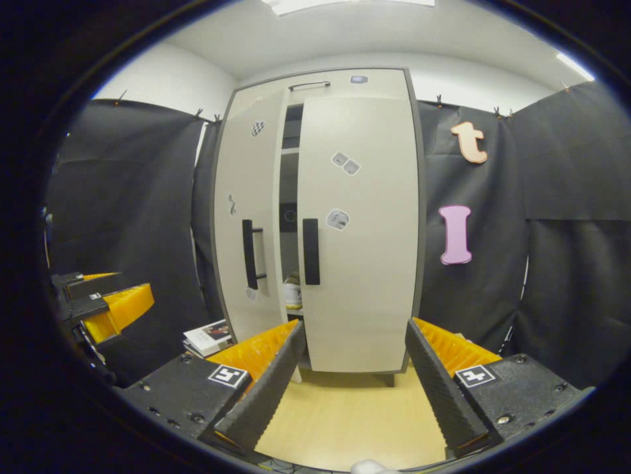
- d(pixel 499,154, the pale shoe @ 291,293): 1.232 metres
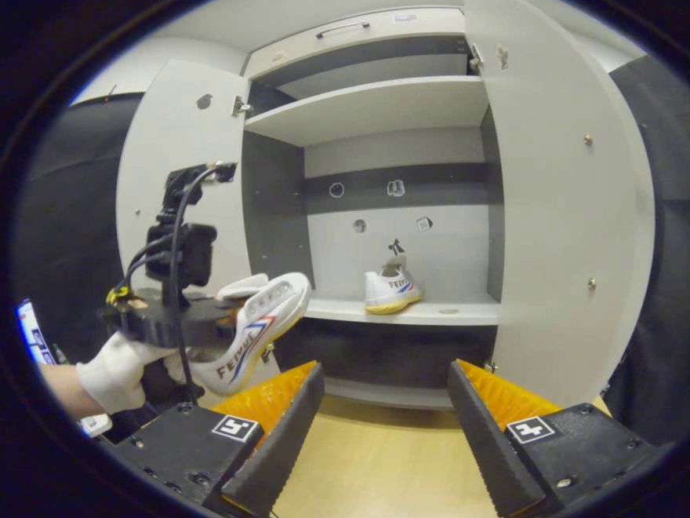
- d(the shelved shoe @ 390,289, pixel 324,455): 0.435 metres
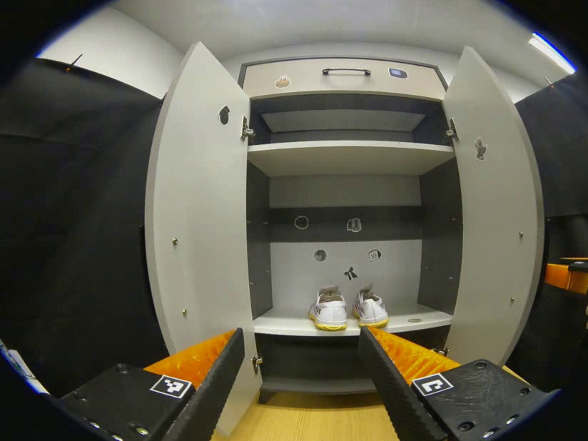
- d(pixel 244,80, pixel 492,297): 0.750 metres
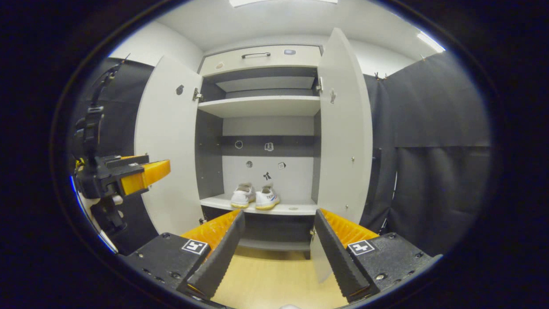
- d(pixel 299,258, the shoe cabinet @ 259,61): 0.988 metres
